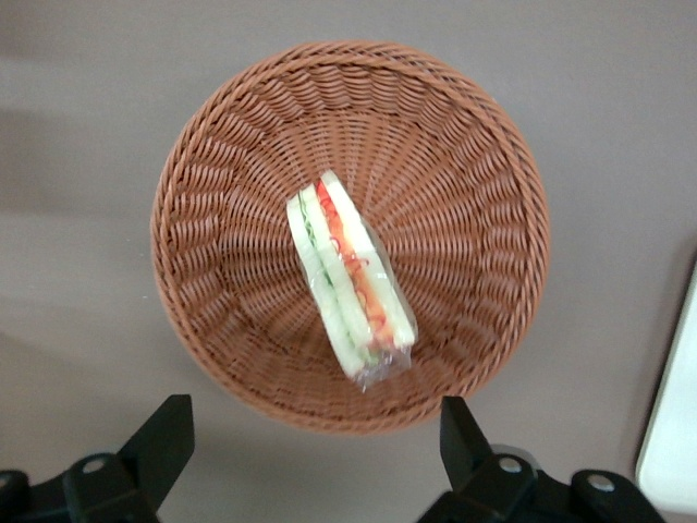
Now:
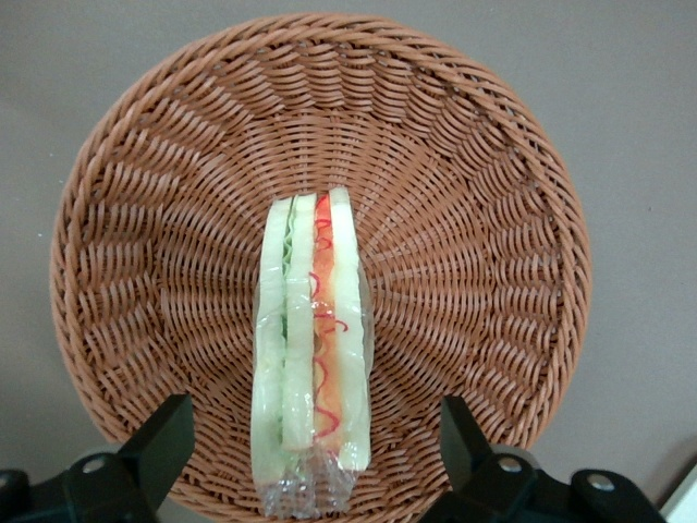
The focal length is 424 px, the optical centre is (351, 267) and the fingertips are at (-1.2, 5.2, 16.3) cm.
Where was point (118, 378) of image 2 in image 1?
[239, 366]
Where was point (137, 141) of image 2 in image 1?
[181, 203]
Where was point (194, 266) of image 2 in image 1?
[254, 271]
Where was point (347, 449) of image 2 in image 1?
[397, 333]
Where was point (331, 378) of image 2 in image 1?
[369, 296]
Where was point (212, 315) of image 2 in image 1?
[281, 300]
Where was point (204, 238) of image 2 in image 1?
[251, 249]
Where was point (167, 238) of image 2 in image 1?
[227, 260]
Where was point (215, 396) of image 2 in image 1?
[309, 355]
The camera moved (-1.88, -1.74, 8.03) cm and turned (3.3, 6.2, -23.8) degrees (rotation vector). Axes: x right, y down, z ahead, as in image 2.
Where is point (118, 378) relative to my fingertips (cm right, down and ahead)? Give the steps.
In image 1: (239, 366)
Lens distortion: small
Corrected for the turn = (239, 366) rotated by (-3.3, -6.2, 23.8) degrees = (150, 329)
Parallax in y = 329 - 378 = -49 px
Pixels from centre = 329 - 267 = 62 px
Depth = (focal length * move down - pixels from centre * move ahead) / parallax = (424 * (-1.74) - 62 * 8.03) / (-49) = (-737.76 - 497.86) / (-49) = -1235.62 / (-49) = 25.2 cm
Right of the camera: about -14.0 cm
Down from the camera: about 6.7 cm
Offset = (right, down, depth) - fingertips = (-14.0, 6.7, 25.2) - (-1.2, 5.2, 16.3) = (-12.8, 1.5, 8.9) cm
Would the fingertips close on that exact spot? no
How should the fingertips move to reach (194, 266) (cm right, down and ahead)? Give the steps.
In image 1: (254, 271)
Lens distortion: small
Corrected for the turn = (254, 271) rotated by (-3.3, -6.2, 23.8) degrees = (208, 245)
Parallax in y = 245 - 266 = -21 px
Pixels from centre = 245 - 267 = -22 px
Depth = (focal length * move down - pixels from centre * move ahead) / parallax = (424 * (-1.74) - (-22) * 8.03) / (-21) = (-737.76 - (-176.66)) / (-21) = -561.1 / (-21) = 26.7 cm
Right of the camera = (x - centre x) * depth / focal length = (194 - 351) * 26.7 / 424 = -9.9 cm
Down from the camera = (y - centre y) * depth / focal length = (266 - 267) * 26.7 / 424 = -0.1 cm
Offset = (right, down, depth) - fingertips = (-9.9, -0.1, 26.7) - (-1.2, 5.2, 16.3) = (-8.7, -5.3, 10.4) cm
Would the fingertips close on that exact spot? no
